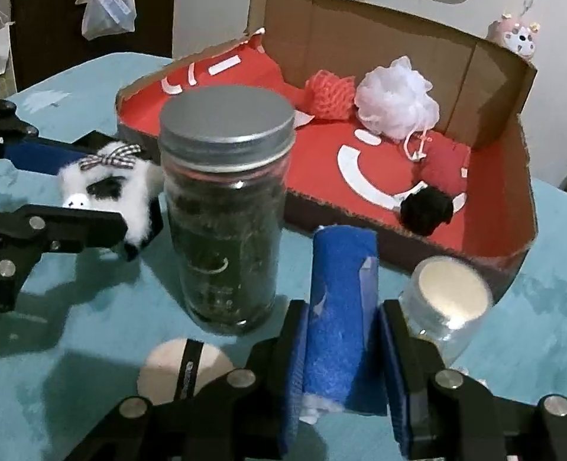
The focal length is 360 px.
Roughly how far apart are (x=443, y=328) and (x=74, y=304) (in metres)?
0.218

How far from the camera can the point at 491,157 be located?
367mm

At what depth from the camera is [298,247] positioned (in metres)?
0.265

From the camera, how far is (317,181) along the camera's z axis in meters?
0.318

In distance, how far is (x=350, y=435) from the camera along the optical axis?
0.167 meters

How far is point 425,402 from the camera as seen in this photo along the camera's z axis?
0.221 ft

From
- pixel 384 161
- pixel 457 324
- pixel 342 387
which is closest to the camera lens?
pixel 342 387

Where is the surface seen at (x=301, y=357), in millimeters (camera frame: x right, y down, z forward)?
(4, 35, 97)

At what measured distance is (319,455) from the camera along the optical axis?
0.158 m

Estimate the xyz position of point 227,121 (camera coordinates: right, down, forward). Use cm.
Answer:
(-2.2, -4.1, 13.4)

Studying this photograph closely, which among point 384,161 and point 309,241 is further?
point 384,161

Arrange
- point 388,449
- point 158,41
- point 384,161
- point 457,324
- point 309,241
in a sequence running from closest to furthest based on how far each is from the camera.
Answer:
1. point 457,324
2. point 388,449
3. point 309,241
4. point 384,161
5. point 158,41

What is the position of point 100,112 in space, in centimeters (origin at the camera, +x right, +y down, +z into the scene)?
(-23.6, -14.3, 39.8)

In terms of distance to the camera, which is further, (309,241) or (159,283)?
(309,241)

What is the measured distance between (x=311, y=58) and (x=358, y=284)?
410mm

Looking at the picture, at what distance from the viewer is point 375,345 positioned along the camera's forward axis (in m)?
0.107

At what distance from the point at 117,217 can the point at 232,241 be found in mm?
56

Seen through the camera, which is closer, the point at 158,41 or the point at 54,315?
the point at 54,315

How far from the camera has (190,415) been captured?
0.072m

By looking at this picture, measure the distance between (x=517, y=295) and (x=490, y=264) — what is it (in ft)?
0.230

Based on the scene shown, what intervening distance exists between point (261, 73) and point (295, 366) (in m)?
0.437

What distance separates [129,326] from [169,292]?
0.118ft

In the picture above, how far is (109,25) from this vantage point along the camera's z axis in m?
1.027
